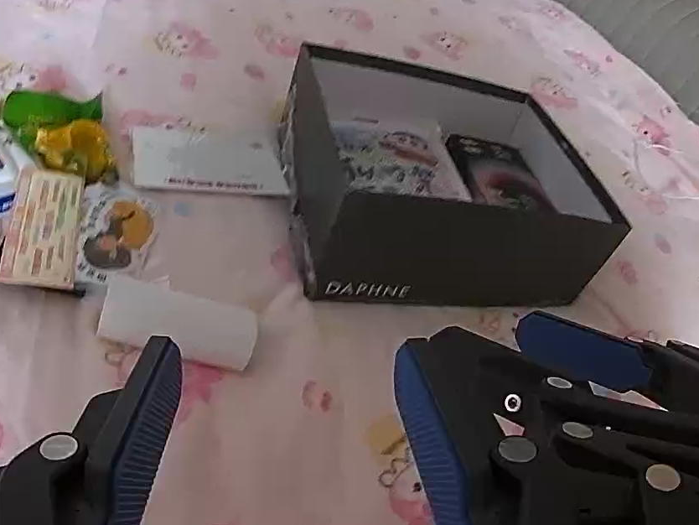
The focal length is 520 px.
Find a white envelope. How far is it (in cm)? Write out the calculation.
Pixel: (207, 161)
Edge pixels: (134, 157), (280, 166)
Apparent size = √((280 - 134)² + (166 - 157)²) = 146 px
True size ≈ 13.6 cm
Distance = focal length × true size / apparent size = 520 × 13.6 / 146 = 48.4 cm
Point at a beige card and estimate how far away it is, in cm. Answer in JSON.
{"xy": [44, 230], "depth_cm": 34.3}
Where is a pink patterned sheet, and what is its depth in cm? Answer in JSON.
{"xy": [286, 7], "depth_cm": 77.4}
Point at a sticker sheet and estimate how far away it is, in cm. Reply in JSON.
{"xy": [119, 232], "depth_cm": 37.1}
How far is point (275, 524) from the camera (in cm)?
25.9
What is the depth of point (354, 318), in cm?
39.2
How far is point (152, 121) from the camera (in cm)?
48.7
